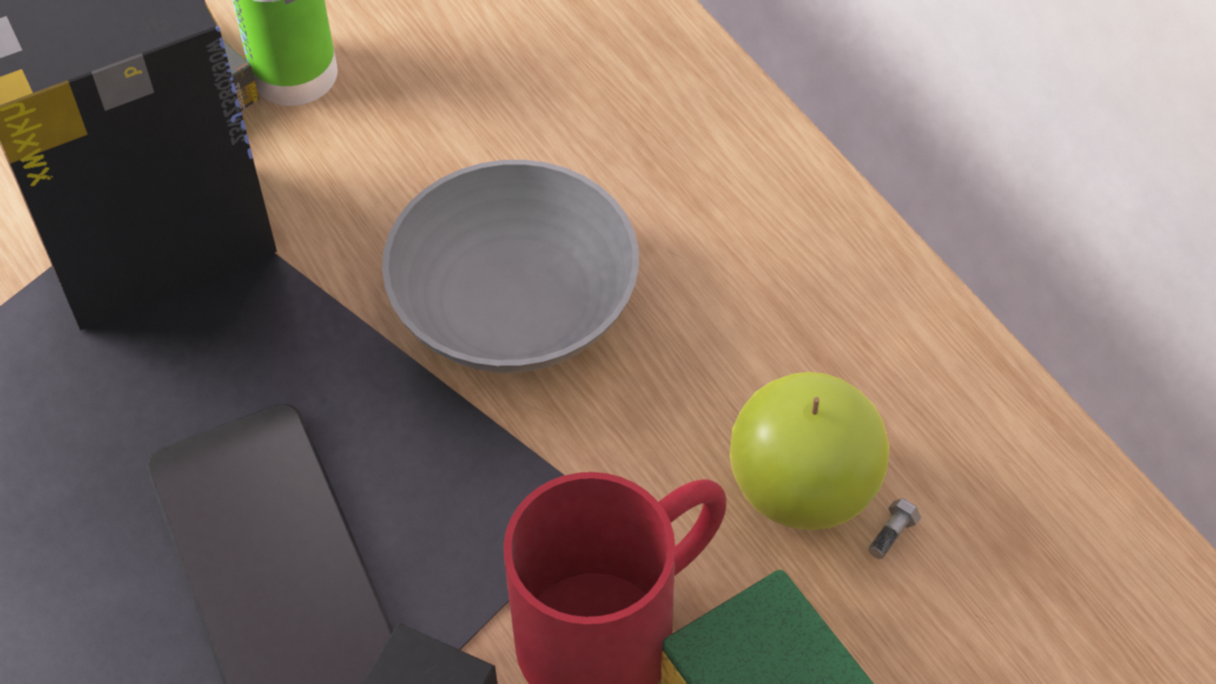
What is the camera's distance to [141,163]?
2.788 ft

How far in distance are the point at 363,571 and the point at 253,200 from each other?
190mm

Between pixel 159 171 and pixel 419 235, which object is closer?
pixel 159 171

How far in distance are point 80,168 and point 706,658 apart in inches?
13.41

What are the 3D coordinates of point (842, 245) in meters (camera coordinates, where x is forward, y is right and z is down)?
(0.941, 0.115, -0.047)

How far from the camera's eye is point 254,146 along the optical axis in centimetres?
98.1

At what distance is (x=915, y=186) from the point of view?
117.1 centimetres

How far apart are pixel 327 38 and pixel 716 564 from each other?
343 mm

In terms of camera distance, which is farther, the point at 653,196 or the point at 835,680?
the point at 653,196

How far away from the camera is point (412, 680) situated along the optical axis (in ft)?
2.49

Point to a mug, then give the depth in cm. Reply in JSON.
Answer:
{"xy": [599, 572], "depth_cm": 83.7}

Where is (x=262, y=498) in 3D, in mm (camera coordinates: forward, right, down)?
(855, -153, 69)

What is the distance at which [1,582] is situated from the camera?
84.2 cm

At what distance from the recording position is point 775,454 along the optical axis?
0.81 meters

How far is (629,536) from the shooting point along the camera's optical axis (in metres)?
0.80

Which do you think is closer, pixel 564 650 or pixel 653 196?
pixel 564 650

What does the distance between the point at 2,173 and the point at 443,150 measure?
0.22m

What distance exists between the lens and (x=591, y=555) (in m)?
0.82
